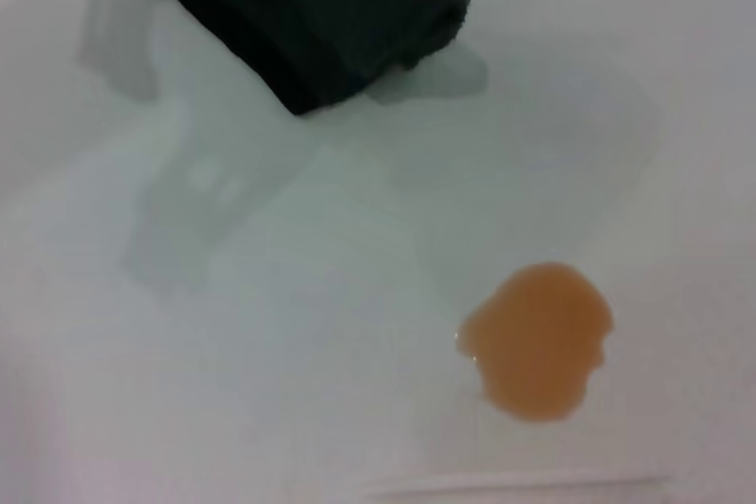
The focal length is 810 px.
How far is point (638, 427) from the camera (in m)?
0.231
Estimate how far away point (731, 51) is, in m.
0.293
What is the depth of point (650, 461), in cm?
22.7
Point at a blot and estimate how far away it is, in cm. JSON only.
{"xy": [532, 341], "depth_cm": 24.3}
